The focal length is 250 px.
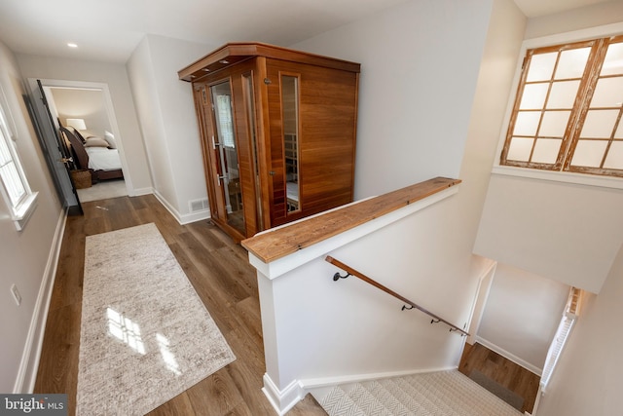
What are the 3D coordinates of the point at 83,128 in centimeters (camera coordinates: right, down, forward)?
(-672, -235, 722)

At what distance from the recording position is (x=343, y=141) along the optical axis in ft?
9.09

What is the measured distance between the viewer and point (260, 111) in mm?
2096

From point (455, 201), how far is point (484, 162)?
0.61 meters

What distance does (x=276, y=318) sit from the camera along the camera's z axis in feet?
3.62

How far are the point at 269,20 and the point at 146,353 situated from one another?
10.6ft

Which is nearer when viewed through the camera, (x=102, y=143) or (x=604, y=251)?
(x=604, y=251)

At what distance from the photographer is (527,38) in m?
2.34

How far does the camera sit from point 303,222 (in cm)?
128

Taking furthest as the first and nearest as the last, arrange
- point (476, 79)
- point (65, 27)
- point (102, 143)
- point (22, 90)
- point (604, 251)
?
point (102, 143)
point (22, 90)
point (65, 27)
point (604, 251)
point (476, 79)

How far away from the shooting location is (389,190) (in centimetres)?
274

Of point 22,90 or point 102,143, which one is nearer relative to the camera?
point 22,90

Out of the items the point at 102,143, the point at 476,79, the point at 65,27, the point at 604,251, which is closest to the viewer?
the point at 476,79

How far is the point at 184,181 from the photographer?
143 inches

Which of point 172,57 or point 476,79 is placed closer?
point 476,79

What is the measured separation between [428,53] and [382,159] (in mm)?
1028

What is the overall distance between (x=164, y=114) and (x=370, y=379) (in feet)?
12.4

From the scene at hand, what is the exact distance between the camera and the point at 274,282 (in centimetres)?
104

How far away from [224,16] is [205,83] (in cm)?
73

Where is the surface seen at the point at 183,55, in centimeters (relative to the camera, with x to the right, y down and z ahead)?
(-170, -203, 326)

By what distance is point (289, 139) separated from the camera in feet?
7.77

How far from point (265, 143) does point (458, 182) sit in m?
1.75

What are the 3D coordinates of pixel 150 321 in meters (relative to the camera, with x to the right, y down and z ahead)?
(-1.28, 0.91, 1.96)
